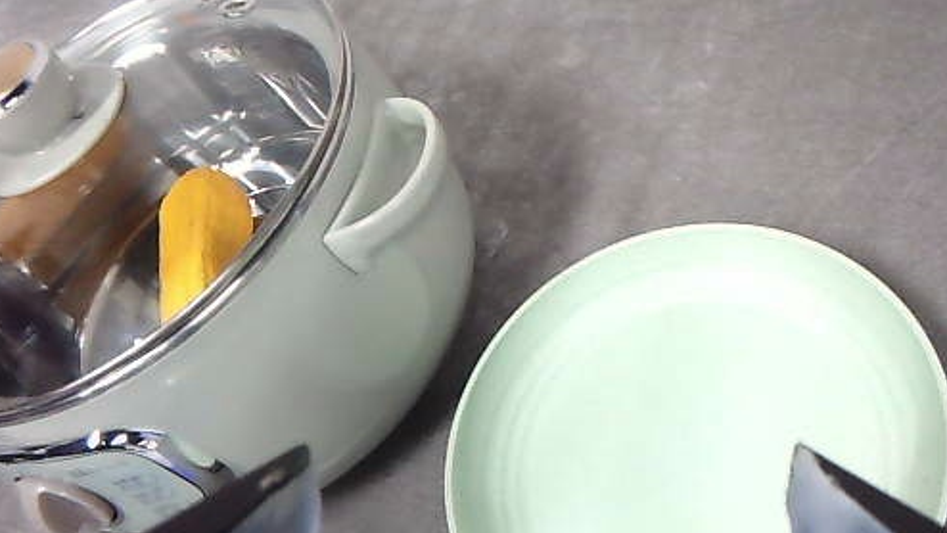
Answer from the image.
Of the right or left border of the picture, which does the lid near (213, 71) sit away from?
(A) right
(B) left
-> (A)
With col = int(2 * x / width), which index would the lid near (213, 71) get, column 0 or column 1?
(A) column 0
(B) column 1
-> (A)
